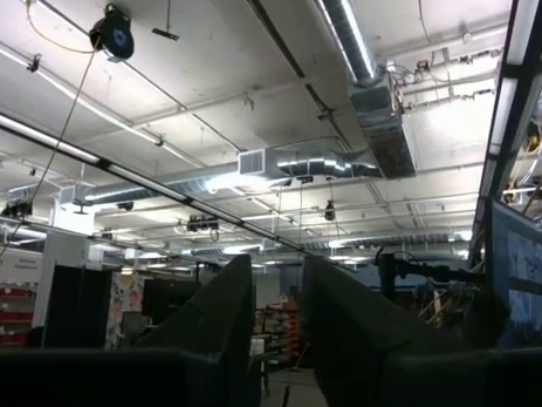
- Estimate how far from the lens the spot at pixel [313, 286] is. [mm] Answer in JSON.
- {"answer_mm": 89}
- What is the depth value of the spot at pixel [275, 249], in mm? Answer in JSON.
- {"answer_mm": 5058}
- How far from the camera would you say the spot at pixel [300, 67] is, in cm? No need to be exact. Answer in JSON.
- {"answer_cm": 260}
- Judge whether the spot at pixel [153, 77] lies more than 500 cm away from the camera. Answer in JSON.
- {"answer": false}
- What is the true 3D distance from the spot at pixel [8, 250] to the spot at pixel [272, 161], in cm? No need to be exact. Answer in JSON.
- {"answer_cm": 337}
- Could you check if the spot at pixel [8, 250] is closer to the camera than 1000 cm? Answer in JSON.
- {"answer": true}
